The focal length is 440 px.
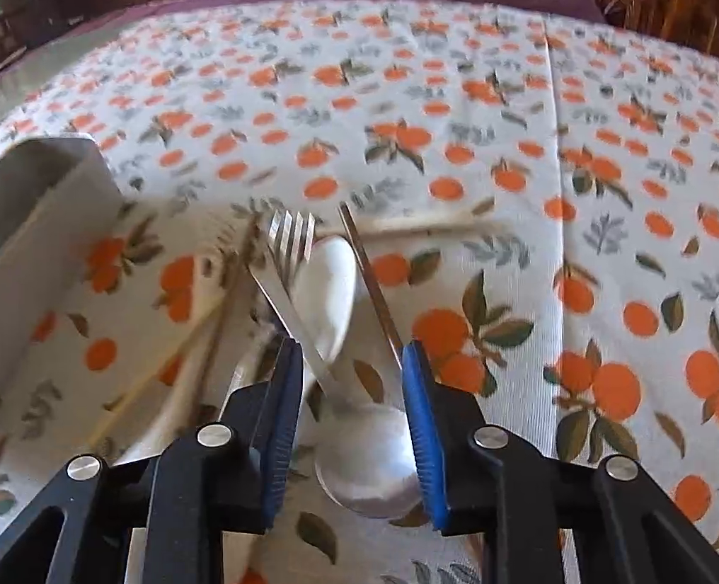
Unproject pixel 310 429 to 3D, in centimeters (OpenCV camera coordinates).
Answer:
(-2.0, 5.6, 17.2)

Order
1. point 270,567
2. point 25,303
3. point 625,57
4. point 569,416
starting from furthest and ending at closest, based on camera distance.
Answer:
point 625,57 > point 25,303 > point 569,416 > point 270,567

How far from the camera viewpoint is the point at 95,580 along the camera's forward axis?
0.047 meters

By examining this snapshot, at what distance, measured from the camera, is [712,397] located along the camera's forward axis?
0.154 m

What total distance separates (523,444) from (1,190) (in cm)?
37.5

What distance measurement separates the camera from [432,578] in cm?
13.1

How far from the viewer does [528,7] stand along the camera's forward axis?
78.7 centimetres

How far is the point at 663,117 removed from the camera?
297 millimetres

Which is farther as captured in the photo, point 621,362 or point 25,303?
point 25,303

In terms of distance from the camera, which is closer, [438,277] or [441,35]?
[438,277]

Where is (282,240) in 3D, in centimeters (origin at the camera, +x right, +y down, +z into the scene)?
(-4.1, -2.7, 22.6)

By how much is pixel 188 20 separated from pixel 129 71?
0.194m

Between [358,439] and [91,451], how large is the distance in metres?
0.126

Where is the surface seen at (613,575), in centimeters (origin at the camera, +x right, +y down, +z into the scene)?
(3.9, 4.6, 4.9)

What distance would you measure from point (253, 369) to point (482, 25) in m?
0.466

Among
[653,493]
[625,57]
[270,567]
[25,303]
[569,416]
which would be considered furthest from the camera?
[625,57]

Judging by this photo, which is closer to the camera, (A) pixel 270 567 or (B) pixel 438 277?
(A) pixel 270 567

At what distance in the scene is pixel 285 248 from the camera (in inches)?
8.78

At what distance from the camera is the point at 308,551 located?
0.141m

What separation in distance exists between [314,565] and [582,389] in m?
0.130

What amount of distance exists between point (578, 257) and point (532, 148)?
10.1 cm

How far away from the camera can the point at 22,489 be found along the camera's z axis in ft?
0.494

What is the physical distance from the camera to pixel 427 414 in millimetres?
91
